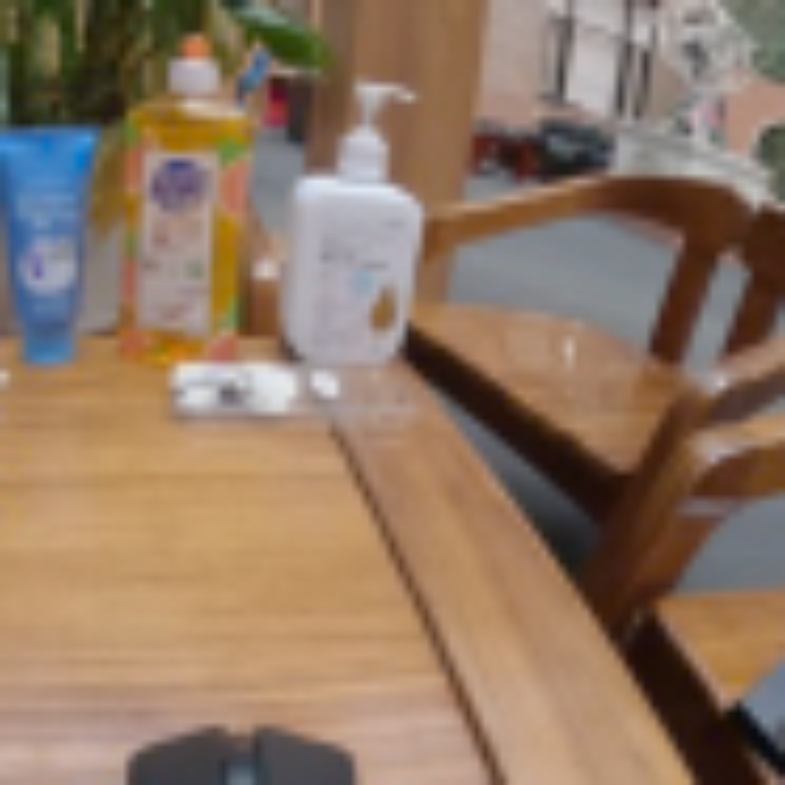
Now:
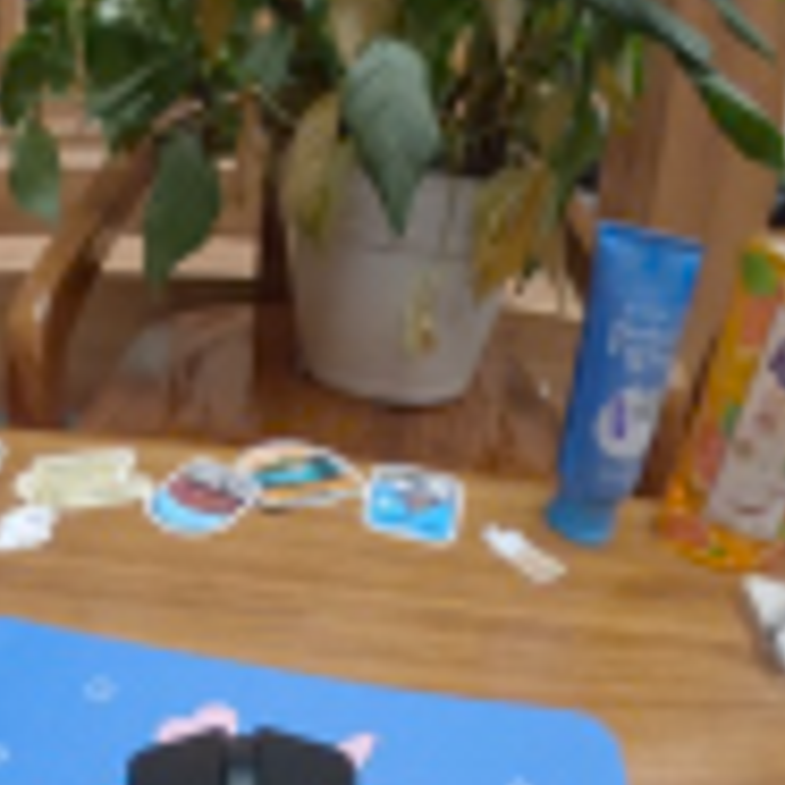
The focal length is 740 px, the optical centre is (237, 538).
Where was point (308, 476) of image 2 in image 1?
out of view
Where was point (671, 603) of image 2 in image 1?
[99, 389]
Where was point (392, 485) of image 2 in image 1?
out of view
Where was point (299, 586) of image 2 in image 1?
out of view
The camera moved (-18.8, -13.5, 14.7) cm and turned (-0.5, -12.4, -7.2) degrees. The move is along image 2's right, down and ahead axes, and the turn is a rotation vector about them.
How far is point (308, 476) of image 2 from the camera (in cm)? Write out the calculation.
Same point in image 1: out of view, so can't triangulate
Estimated depth ≈ 38.8 cm
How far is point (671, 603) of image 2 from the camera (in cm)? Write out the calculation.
Same point in image 1: (99, 389)
Lens distortion: too large to triangulate
Estimated depth ≈ 31.8 cm
